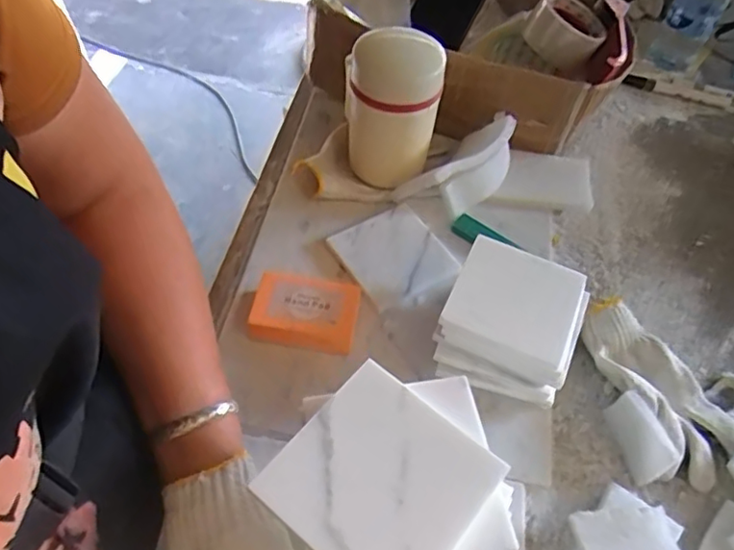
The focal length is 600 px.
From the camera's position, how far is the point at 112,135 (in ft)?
1.19

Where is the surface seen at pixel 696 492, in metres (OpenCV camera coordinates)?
(0.276, 0.182, 0.505)

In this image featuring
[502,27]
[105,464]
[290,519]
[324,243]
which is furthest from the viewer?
[502,27]

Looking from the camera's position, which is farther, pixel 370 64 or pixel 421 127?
pixel 421 127

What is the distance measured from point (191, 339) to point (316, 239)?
0.25 meters

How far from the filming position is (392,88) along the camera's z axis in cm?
56.0

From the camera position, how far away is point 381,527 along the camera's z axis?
306 mm

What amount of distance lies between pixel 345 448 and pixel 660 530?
28.9cm

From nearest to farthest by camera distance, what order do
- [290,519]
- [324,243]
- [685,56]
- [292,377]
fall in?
1. [290,519]
2. [292,377]
3. [324,243]
4. [685,56]

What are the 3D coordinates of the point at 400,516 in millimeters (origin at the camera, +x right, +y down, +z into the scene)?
(17, 124, 310)

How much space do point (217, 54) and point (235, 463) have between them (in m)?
1.89

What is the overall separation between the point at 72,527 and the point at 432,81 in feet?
1.49

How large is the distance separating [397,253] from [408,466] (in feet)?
1.05

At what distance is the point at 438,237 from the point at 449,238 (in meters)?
0.01

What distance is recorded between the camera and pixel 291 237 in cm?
62.9

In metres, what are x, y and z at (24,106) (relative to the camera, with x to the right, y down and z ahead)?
(-0.159, -0.079, 0.281)

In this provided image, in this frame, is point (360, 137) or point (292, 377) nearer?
point (292, 377)

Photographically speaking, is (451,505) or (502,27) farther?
(502,27)

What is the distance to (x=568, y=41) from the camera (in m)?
0.65

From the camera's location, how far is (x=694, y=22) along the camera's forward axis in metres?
0.79

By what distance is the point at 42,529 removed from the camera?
30.2 cm

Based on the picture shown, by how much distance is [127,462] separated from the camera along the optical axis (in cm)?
37.5

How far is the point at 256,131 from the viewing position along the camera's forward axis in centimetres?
181.7
